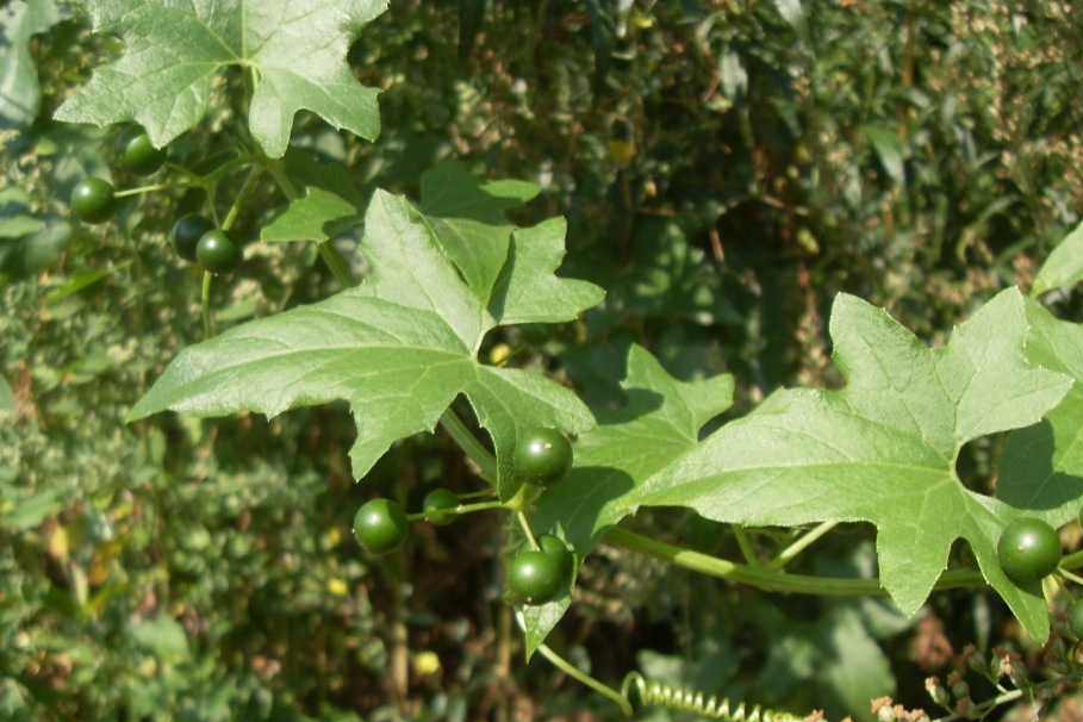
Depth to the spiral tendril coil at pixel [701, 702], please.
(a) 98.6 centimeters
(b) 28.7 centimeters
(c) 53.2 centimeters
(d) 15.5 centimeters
b
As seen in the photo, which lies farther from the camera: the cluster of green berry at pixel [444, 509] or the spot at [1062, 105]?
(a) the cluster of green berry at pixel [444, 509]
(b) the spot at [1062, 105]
b
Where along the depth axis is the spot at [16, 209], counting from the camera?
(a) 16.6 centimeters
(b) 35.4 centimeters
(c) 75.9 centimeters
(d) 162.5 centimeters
b
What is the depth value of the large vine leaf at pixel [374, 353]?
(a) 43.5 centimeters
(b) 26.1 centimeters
b
